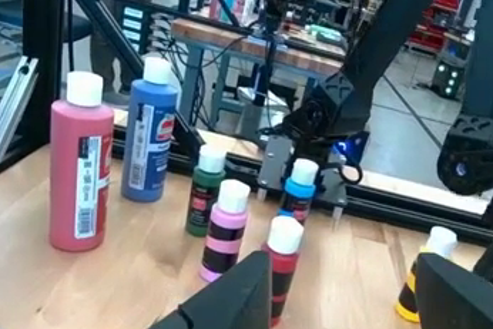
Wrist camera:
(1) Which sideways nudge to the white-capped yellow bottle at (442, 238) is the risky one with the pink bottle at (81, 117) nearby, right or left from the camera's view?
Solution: Left.
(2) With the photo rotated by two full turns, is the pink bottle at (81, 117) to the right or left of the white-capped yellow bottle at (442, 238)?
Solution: Left.
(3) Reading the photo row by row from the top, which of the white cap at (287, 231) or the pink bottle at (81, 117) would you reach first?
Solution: The pink bottle.
